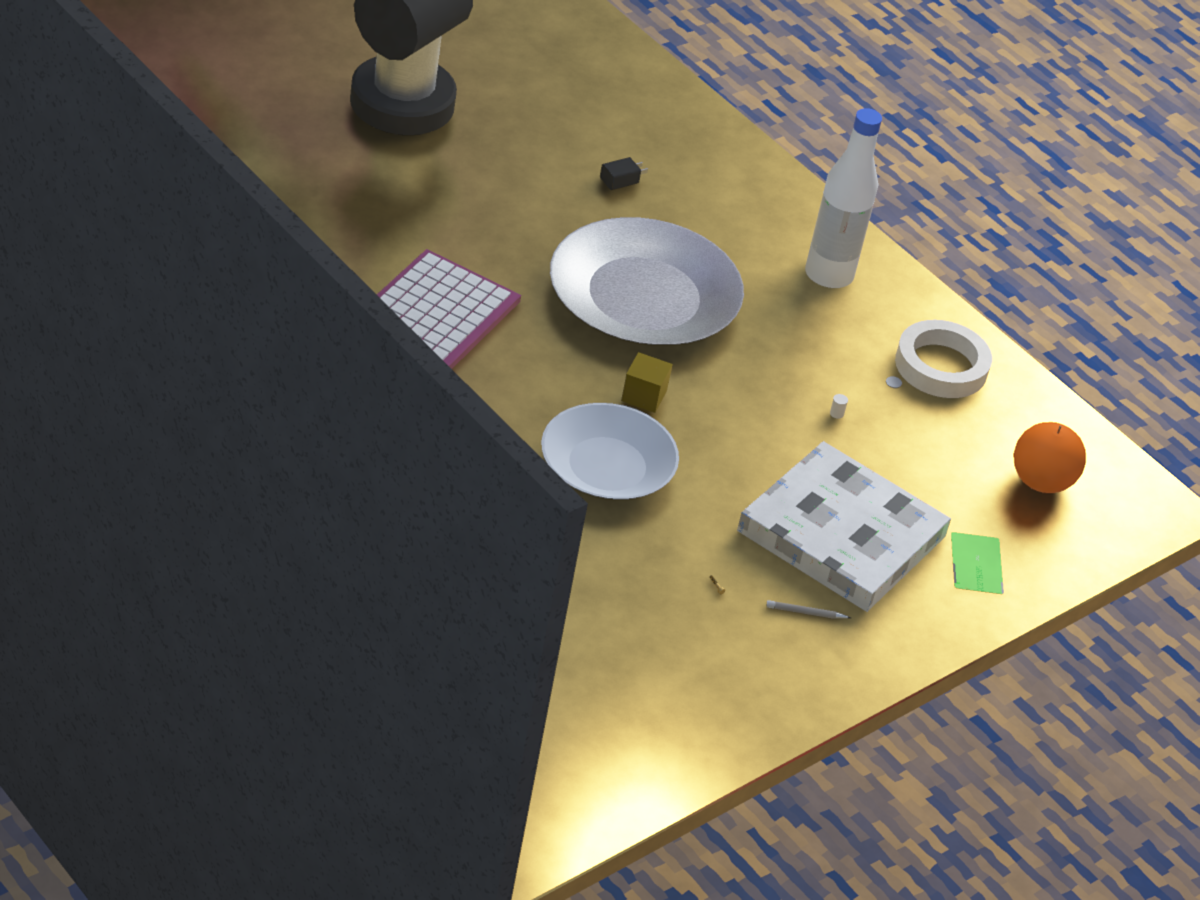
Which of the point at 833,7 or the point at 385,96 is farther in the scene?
the point at 833,7

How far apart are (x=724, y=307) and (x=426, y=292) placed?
13.63 inches

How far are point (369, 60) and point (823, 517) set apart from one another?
2.946ft

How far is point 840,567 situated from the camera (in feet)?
9.958

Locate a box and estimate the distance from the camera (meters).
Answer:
(844, 525), 3.083 meters

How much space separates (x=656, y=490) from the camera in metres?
3.088

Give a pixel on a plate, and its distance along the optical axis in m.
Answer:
(647, 280), 3.376 m

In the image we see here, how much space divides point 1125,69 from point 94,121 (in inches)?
109.62

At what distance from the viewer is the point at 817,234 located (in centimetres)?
339.0

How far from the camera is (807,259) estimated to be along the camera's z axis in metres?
3.430

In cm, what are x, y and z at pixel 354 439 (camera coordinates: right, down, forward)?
(-21.5, -0.9, 252.7)

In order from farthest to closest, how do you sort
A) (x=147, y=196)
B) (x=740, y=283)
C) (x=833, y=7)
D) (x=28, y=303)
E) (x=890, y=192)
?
1. (x=833, y=7)
2. (x=890, y=192)
3. (x=740, y=283)
4. (x=28, y=303)
5. (x=147, y=196)

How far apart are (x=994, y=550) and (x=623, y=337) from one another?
1.589 ft

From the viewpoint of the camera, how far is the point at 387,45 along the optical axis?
135.67 inches

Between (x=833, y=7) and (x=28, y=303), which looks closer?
(x=28, y=303)

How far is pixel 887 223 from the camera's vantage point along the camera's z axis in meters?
4.670

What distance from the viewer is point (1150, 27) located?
520.3 cm

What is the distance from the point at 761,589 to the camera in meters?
3.036

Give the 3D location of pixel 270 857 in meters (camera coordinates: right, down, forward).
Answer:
(-0.342, 0.423, 2.994)
